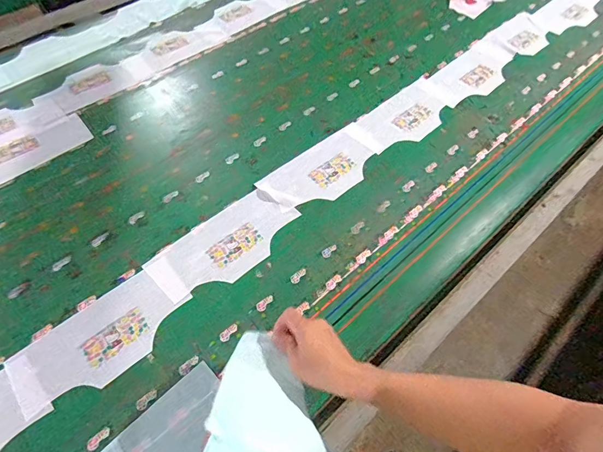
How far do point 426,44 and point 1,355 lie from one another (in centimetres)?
115.9

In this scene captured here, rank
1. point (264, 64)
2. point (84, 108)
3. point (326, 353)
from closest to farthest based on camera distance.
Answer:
point (326, 353)
point (84, 108)
point (264, 64)

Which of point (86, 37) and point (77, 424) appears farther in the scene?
point (86, 37)

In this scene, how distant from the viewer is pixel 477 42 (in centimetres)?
102.2

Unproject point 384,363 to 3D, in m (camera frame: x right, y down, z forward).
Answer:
(0.132, 0.219, 0.603)

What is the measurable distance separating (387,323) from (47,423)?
0.531m

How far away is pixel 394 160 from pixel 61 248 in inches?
26.83

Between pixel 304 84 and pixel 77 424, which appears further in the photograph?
pixel 304 84

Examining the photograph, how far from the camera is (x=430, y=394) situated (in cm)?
43.2

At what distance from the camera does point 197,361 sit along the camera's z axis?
1.972 ft

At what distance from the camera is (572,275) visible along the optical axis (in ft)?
5.455

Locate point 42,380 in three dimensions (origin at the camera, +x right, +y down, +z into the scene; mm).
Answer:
(-394, 235, 578)

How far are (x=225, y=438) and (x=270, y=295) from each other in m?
0.263

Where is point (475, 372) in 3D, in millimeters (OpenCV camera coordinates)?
(668, 561, 1459)

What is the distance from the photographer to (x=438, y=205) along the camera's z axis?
76.3 centimetres

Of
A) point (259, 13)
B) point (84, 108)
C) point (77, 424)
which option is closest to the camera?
point (77, 424)

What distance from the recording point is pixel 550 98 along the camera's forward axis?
36.40 inches

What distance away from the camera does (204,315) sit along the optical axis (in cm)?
63.9

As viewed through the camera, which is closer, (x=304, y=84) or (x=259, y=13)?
(x=304, y=84)

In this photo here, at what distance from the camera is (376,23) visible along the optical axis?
1.053 m

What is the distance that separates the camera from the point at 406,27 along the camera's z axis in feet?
3.449

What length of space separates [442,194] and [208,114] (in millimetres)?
547

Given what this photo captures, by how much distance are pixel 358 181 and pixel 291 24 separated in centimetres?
56.4
